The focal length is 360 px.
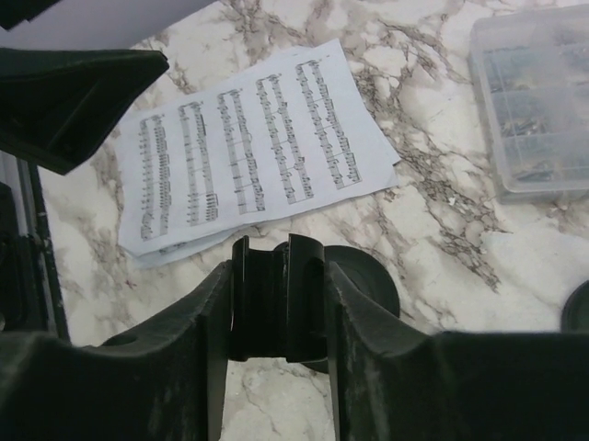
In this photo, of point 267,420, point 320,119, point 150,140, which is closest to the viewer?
point 267,420

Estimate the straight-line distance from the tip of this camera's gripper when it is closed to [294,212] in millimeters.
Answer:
219

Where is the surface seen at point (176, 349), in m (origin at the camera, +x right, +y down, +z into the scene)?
(-0.023, 0.024, 0.068)

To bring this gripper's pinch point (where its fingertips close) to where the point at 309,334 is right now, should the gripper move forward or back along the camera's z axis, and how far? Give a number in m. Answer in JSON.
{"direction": "back", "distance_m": 0.020}

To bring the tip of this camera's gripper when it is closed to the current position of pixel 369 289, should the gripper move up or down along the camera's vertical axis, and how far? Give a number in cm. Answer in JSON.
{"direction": "down", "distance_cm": 3.8}

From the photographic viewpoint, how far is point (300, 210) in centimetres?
36.5

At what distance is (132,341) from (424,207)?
0.316 metres

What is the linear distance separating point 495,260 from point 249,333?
26.4 centimetres

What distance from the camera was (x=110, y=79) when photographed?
7.30 inches

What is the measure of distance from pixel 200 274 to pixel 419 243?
0.706ft

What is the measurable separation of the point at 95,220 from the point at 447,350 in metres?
0.459

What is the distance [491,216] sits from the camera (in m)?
0.329

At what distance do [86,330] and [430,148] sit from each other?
397 millimetres

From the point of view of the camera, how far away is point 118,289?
1.227 feet

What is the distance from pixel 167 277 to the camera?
0.369 metres

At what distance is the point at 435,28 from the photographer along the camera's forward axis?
1.431 ft

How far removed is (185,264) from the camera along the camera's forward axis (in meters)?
0.371

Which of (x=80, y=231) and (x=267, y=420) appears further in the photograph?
(x=80, y=231)

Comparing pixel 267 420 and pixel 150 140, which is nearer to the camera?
pixel 267 420

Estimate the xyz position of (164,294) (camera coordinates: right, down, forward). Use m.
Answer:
(-0.134, 0.072, 0.362)

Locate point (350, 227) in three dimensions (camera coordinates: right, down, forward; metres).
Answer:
(0.051, 0.004, 0.353)

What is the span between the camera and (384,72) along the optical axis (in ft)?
1.390

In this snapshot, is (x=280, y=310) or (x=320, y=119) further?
(x=320, y=119)

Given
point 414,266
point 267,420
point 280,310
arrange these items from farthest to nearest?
point 414,266 > point 267,420 > point 280,310

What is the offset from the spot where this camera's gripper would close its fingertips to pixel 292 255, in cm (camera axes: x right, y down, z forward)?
(0.4, -0.7, -1.5)

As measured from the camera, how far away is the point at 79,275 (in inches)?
15.40

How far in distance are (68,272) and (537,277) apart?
466mm
